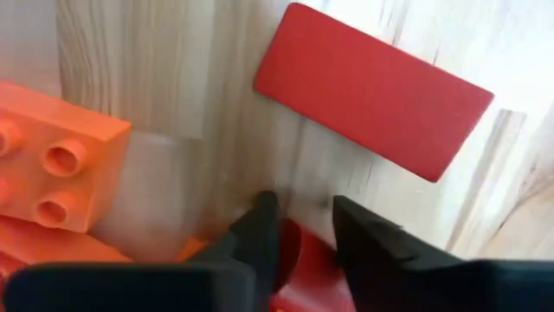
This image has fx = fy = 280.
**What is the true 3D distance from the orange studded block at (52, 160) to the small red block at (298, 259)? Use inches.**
3

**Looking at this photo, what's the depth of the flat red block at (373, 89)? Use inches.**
3

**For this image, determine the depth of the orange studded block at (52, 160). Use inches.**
3

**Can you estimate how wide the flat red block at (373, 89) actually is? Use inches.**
1

